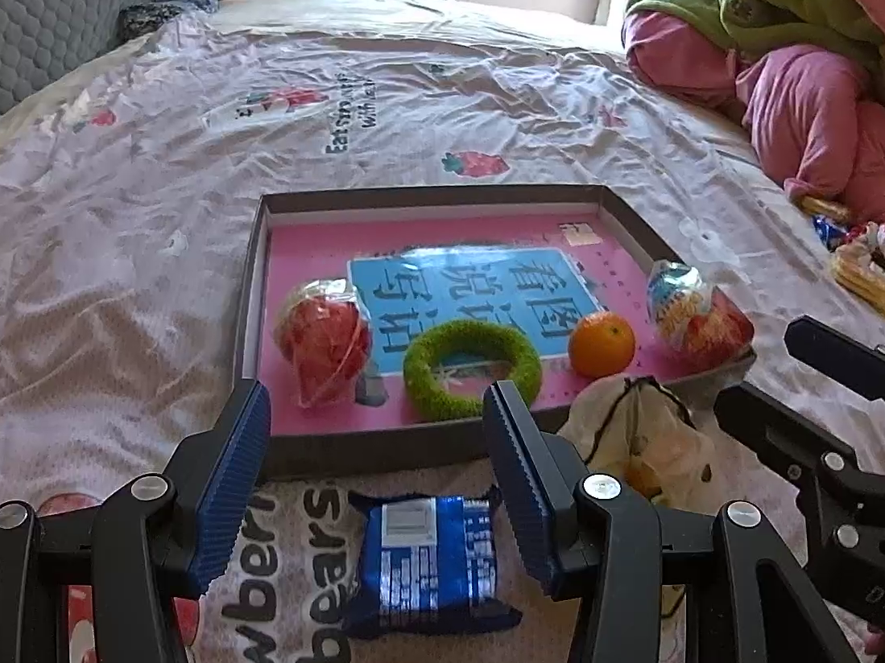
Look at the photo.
Can you estimate how far the blue snack packet at column 430, row 563 is from the wrapped colourful egg at column 696, row 310? (in inches) A rough figure will do. Say it as you would aloud. Eight inches.
How wide is the wrapped red ball from the gripper's point of view? (in inches) A rough figure will do. Say it as you would aloud. Two inches.
What's the distance to the shallow grey tray from the camera position? (in inches) A rough figure will do. Say it as you would aloud. Twelve inches.
Which of these is closer to the viewer: the wrapped red ball or the blue snack packet? The blue snack packet.
